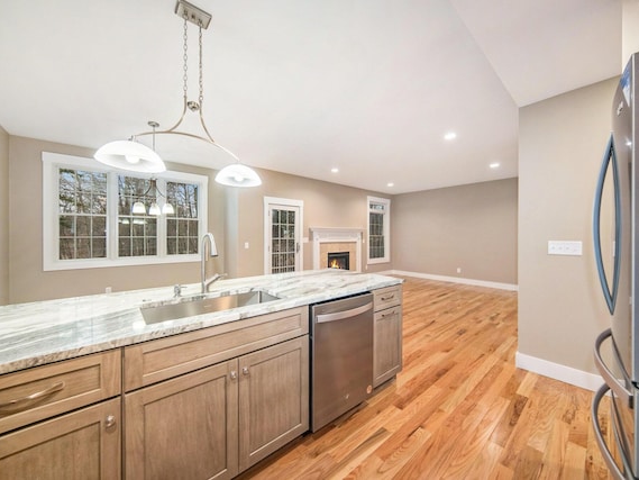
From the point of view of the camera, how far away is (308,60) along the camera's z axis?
6.30 feet

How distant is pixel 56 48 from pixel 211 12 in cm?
129

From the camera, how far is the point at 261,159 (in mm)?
4376

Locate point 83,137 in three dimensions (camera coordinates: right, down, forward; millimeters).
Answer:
(-3345, -1441, 3230)

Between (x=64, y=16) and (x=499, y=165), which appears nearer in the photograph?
(x=64, y=16)

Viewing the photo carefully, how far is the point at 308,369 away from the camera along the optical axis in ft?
5.03

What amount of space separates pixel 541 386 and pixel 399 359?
1.23 meters

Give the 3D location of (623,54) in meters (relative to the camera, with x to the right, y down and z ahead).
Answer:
(1.24, -0.76, 1.09)

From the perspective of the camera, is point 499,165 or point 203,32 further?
point 499,165

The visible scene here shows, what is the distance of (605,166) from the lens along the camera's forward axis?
1.18 metres

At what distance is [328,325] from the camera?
63.1 inches

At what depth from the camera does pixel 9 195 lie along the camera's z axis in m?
3.02

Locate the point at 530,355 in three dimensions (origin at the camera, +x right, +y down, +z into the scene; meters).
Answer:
(2.00, 1.11, 2.49)

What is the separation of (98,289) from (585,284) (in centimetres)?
601

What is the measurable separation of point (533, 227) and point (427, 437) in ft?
6.90

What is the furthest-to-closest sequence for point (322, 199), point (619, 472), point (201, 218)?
point (322, 199)
point (201, 218)
point (619, 472)

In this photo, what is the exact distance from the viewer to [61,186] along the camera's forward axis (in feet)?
11.5

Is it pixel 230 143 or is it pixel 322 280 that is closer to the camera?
pixel 322 280

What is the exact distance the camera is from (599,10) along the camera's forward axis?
1494mm

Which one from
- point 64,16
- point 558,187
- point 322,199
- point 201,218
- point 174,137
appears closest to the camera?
point 64,16

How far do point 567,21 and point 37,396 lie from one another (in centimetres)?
312

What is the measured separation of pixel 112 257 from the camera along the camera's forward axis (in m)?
3.87

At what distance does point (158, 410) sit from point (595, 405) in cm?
181
